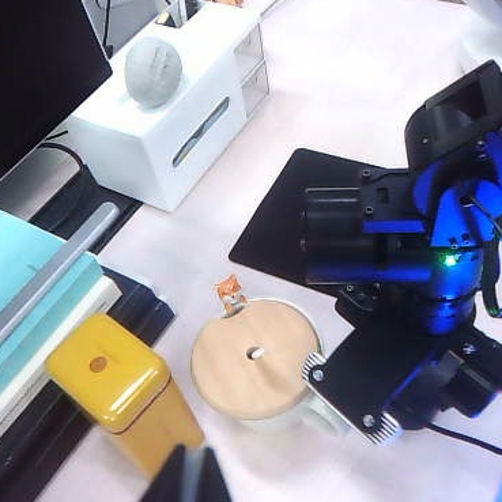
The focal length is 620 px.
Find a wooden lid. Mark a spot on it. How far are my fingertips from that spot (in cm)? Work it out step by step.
Where the fingertips would meet: at (193, 457), depth: about 9.5 cm
Wooden lid: at (249, 354), depth: about 48.6 cm
Forward = object depth - fingertip depth = 48.6 - 9.5 = 39.1 cm
Right of the fingertips: about 0.6 cm
Down from the fingertips: about 7.6 cm
Distance = sqrt(forward^2 + right^2 + down^2) = sqrt(39.1^2 + 0.6^2 + 7.6^2) = 39.8 cm
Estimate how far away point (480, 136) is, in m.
0.298
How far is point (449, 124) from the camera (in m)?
0.317
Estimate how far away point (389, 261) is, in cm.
37.0
